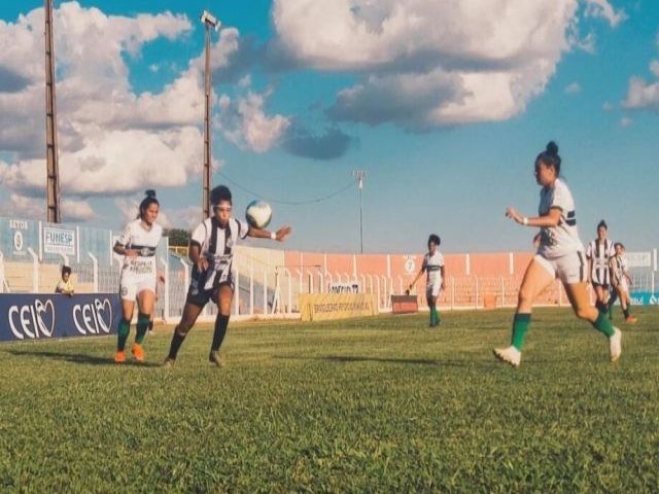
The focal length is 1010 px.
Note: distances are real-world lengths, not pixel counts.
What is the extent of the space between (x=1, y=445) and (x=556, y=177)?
638 cm

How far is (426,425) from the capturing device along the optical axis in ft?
19.6

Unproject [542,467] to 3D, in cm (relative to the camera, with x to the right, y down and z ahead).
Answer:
(97, 100, 457)

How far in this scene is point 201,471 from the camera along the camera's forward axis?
4.71 metres

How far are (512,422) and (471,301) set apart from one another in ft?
216

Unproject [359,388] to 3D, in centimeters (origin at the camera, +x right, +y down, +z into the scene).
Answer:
(25, 116, 825)

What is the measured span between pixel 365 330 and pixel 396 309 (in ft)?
90.5

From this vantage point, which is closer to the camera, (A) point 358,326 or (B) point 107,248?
(A) point 358,326

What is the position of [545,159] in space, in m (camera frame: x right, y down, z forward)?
(2.17, -0.88, 10.09)

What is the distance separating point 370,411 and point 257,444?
1.43 metres

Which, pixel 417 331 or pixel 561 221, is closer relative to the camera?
pixel 561 221

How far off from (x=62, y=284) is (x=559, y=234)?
1490cm

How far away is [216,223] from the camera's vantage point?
11203 mm

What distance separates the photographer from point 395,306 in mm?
49812

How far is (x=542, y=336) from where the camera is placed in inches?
689

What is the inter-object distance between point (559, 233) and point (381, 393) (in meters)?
3.34

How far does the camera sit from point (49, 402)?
25.6ft

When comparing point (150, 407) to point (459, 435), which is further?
point (150, 407)

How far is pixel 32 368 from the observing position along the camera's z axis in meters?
11.7

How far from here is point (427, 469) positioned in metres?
4.59

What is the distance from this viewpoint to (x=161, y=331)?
2570 cm

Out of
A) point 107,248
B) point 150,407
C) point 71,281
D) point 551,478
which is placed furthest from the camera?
point 107,248

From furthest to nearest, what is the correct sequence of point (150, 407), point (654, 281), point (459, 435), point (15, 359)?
point (654, 281) → point (15, 359) → point (150, 407) → point (459, 435)
